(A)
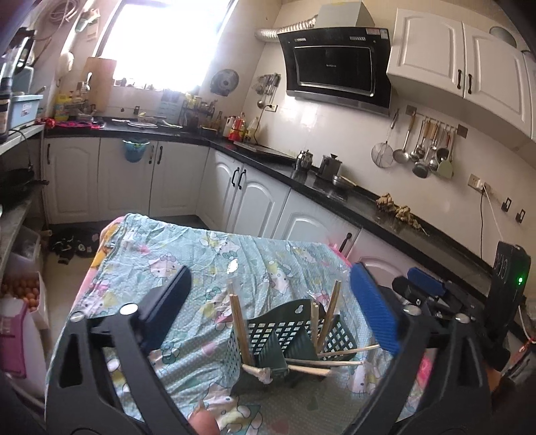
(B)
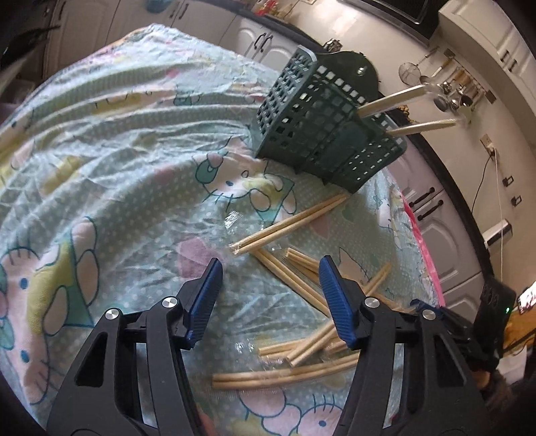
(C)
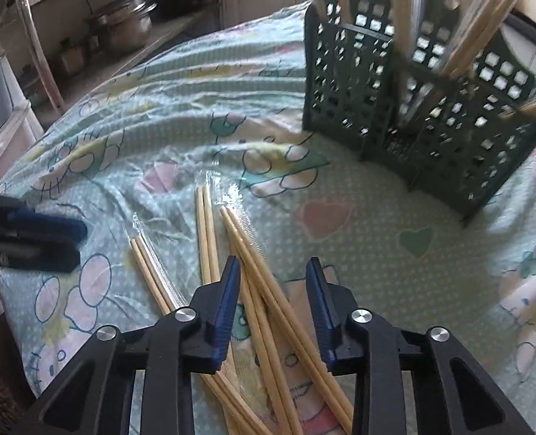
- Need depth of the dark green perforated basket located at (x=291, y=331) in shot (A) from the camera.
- 0.28 metres
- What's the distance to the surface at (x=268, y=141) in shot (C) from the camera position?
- 0.22 metres
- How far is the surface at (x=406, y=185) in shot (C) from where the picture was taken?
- 0.19 metres
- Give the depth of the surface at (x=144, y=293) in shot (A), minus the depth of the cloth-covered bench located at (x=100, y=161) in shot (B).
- 0.23 metres
